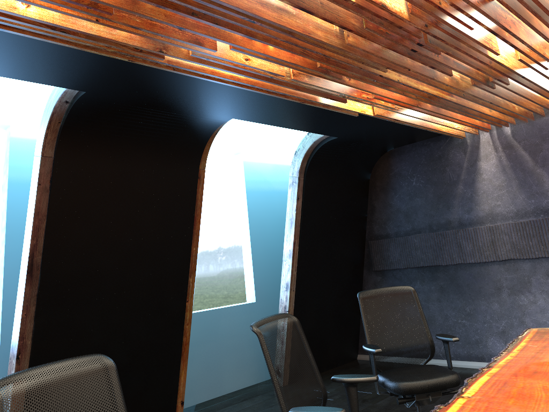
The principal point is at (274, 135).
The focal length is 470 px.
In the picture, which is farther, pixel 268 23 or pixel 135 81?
pixel 135 81

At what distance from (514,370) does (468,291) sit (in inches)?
151

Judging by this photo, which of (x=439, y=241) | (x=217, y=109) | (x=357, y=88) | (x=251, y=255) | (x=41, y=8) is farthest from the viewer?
(x=251, y=255)

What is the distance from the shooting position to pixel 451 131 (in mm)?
6029

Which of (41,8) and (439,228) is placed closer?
(41,8)

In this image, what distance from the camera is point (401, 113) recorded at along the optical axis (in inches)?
195

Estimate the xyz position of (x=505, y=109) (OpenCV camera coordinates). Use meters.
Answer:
(2.54, -0.29, 5.17)

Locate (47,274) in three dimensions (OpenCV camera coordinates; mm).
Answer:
(-1975, 1216, 4100)

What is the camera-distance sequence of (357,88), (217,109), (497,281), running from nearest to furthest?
(357,88)
(217,109)
(497,281)

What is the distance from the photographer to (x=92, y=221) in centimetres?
437

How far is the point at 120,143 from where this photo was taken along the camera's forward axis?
452cm

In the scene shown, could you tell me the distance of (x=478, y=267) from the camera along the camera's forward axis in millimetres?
6148

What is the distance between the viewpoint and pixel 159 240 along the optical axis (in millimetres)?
4862

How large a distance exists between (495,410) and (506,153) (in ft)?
15.1

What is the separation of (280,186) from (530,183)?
3655 mm

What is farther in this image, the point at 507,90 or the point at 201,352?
the point at 201,352

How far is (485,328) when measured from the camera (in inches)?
236

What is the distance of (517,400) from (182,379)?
153 inches

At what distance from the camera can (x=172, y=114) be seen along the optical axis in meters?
4.55

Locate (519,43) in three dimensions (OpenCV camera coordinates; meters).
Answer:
(1.90, -0.71, 3.64)

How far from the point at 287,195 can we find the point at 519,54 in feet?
15.5

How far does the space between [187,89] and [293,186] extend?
2840mm

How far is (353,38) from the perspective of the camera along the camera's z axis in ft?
10.6
